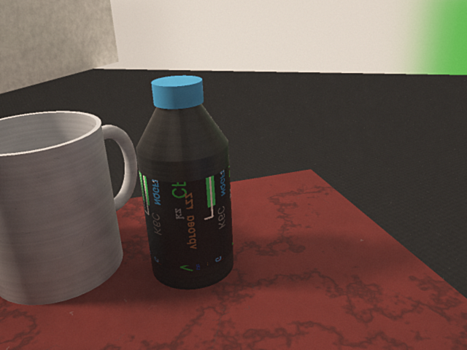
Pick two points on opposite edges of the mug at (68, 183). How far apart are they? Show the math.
Physical size ≈ 13.0 cm
Opposite edges: (68, 111), (68, 299)
Size in pixels = 299 - 111 = 188 px
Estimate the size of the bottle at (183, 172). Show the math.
Physical size ≈ 13.6 cm
Opposite edges: (178, 75), (190, 289)
Size in pixels = √((190 - 178)² + (289 - 75)²) = 214 px
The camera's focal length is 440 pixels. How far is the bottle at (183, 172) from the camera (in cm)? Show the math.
Distance = focal length × physical size / size in pixels = 440 × 13.6 / 214 = 28.0 cm
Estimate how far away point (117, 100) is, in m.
3.646
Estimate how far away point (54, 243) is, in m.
0.263
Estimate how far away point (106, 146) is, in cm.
263.2
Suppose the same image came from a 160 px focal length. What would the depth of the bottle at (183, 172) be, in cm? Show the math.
Distance = focal length × physical size / size in pixels = 160 × 13.6 / 214 = 10.2 cm
